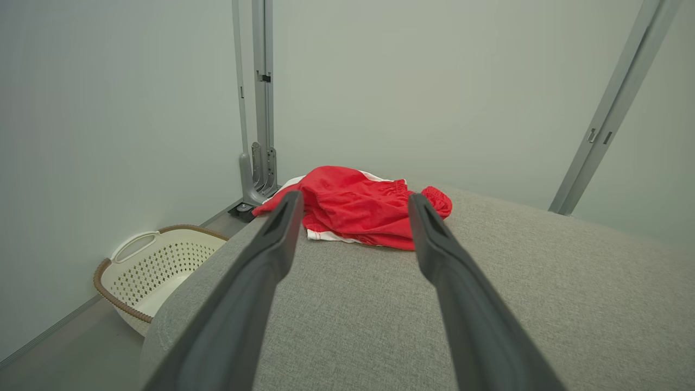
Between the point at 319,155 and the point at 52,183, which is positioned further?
the point at 319,155

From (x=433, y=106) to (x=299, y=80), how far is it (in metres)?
0.376

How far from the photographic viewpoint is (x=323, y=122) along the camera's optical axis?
78.3 centimetres

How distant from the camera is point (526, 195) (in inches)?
28.11

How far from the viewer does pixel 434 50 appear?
0.640m

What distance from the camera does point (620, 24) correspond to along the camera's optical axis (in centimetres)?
51.3

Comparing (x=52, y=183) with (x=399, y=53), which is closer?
(x=52, y=183)

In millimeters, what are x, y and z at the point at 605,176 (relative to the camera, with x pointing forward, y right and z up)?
(624, 636, 27)

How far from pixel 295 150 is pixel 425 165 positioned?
1.326ft

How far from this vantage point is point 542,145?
0.654 meters

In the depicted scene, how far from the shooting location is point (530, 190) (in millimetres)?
707

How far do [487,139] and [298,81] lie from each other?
541 mm

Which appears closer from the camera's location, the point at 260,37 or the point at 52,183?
the point at 52,183

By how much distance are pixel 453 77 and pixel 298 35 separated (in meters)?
0.418

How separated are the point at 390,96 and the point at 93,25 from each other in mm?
621

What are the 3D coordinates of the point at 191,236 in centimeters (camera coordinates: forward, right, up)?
(61.4, -36.5, -11.5)

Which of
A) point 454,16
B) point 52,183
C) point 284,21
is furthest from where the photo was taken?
point 284,21

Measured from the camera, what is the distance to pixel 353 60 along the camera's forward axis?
0.694 metres

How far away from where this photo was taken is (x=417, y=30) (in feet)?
2.074

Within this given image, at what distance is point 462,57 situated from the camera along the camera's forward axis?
632mm

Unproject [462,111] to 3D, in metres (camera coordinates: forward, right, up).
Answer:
(0.678, 0.299, 0.197)

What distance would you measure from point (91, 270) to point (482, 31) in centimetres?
97.7

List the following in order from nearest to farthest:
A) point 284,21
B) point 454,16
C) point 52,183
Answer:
point 52,183
point 454,16
point 284,21
